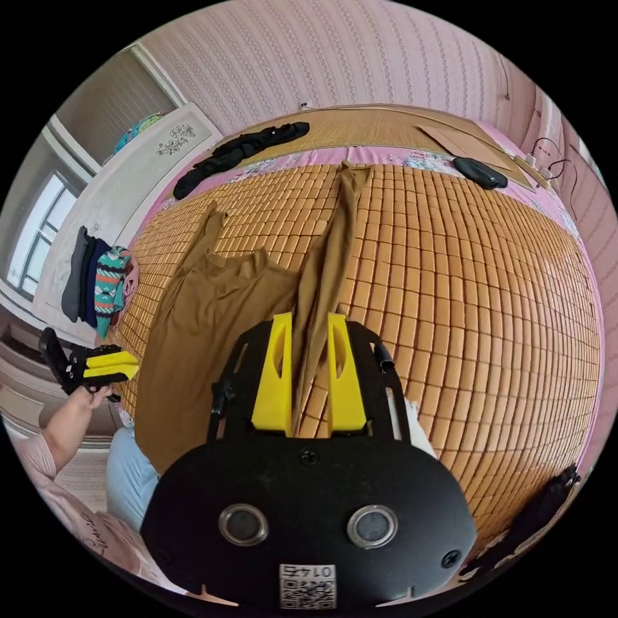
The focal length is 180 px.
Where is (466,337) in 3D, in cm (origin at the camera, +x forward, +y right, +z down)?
(23.3, 26.7, 3.9)

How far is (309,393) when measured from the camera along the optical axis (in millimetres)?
277

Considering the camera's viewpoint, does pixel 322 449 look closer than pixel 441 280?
Yes

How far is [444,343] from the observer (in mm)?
243

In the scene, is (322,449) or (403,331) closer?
(322,449)

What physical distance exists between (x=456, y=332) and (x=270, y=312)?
0.337 metres

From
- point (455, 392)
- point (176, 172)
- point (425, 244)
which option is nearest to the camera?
point (455, 392)

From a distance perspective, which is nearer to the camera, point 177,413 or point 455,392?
point 455,392

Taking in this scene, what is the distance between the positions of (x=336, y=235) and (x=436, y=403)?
36.5cm

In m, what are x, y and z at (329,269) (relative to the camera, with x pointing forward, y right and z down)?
(0.339, 0.042, -0.085)

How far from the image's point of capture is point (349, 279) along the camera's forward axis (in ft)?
1.074

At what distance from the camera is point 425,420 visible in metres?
0.212

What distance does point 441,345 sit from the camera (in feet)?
0.797

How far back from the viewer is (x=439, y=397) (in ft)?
0.714

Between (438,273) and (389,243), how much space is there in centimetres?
11.3

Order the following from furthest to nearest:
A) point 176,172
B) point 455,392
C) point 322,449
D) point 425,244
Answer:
1. point 176,172
2. point 425,244
3. point 455,392
4. point 322,449

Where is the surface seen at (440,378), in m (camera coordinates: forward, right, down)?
(0.227, 0.206, 0.101)

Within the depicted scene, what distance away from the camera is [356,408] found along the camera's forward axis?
0.062 meters

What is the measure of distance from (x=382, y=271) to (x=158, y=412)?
64.9cm

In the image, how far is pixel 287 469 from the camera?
40mm

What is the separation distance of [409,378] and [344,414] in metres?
0.237

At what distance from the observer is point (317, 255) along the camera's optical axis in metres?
0.362

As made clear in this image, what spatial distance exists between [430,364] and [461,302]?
0.129 m
